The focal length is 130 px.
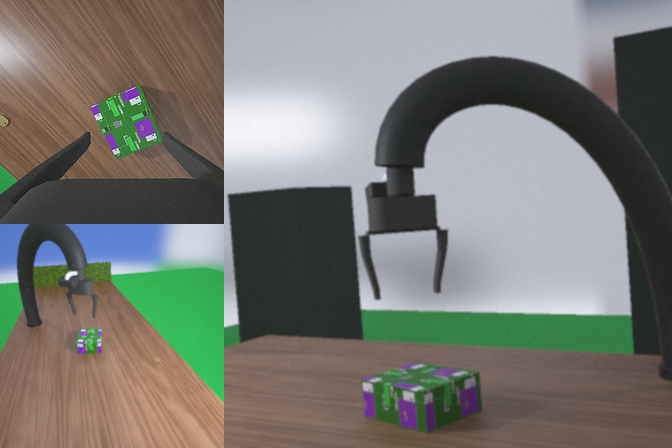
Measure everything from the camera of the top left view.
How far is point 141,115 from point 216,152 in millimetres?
258

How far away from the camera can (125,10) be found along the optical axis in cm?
27.9

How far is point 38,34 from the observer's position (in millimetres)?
315

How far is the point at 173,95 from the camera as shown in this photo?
12.12 inches

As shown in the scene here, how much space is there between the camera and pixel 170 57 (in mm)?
289

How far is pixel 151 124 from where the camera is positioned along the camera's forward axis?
27.3cm

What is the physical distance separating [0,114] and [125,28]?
385 mm

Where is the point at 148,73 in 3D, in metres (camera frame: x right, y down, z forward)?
(0.088, -0.092, 0.304)

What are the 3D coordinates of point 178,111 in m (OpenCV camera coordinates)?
(0.171, -0.002, 0.315)

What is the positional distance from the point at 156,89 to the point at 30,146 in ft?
1.237

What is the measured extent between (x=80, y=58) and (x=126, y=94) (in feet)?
0.481

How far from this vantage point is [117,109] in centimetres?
27.5

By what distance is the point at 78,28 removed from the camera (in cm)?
30.1

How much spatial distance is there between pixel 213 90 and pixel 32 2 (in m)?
0.459

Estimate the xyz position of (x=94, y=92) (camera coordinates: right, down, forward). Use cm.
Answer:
(-4.2, -4.9, 33.1)

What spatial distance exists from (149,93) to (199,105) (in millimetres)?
133

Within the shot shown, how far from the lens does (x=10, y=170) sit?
1.373ft

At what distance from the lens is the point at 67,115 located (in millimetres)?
355
